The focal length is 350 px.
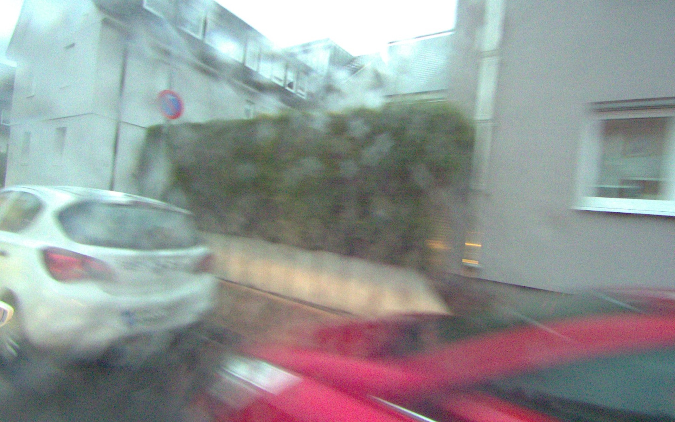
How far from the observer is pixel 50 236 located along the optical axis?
2.76 metres

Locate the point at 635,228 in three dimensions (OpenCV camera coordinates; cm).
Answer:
(348, 8, 407)

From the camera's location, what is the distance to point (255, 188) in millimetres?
5631

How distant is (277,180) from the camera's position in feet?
17.6

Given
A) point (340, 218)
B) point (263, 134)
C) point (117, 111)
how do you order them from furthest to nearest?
1. point (117, 111)
2. point (263, 134)
3. point (340, 218)

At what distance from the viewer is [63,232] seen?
2768mm

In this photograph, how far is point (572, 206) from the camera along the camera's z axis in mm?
4427

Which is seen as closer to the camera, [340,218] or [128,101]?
[340,218]

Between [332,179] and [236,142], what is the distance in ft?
6.81

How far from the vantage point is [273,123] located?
5429 millimetres

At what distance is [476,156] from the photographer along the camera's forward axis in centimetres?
499

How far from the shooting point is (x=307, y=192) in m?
5.05

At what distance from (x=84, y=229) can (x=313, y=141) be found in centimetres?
296

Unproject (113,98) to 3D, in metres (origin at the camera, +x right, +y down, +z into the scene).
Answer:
(-7.17, -3.73, 11.01)

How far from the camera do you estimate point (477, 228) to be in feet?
16.2

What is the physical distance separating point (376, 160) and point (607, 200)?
300 centimetres

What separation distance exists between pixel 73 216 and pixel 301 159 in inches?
114

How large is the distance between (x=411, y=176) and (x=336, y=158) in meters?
1.10

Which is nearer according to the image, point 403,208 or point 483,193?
point 403,208

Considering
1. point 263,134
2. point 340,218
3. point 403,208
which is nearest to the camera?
point 403,208

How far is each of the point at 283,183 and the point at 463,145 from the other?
2.63 metres

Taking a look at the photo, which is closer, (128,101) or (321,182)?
(321,182)

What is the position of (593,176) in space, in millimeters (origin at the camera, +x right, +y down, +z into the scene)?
(3312, -556, 4520)
